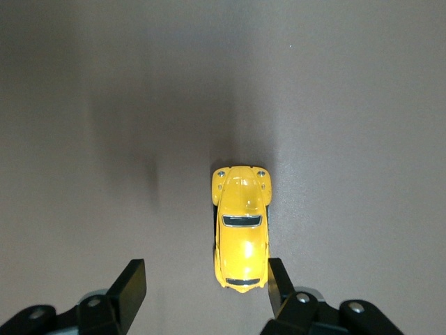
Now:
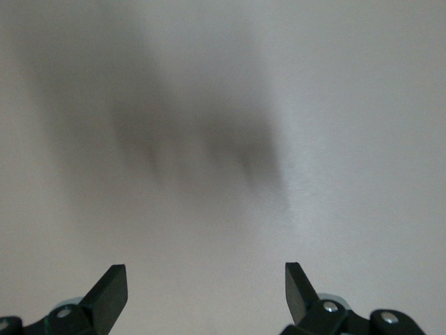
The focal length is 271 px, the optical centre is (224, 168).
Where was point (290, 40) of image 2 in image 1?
out of view
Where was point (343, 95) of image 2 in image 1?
out of view
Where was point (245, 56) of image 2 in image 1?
[407, 273]
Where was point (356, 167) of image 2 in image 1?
out of view
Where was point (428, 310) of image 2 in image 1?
out of view
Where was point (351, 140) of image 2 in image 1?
out of view
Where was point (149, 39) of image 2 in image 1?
[304, 219]
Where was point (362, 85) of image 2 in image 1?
out of view
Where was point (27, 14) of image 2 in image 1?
[158, 139]
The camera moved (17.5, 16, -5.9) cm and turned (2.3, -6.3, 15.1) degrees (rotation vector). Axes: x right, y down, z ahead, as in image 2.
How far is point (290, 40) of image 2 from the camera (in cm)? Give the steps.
Same point in image 1: out of view, so can't triangulate
Estimated depth ≈ 25.5 cm
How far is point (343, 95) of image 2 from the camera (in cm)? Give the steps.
Same point in image 1: out of view, so can't triangulate
Estimated depth ≈ 25.5 cm
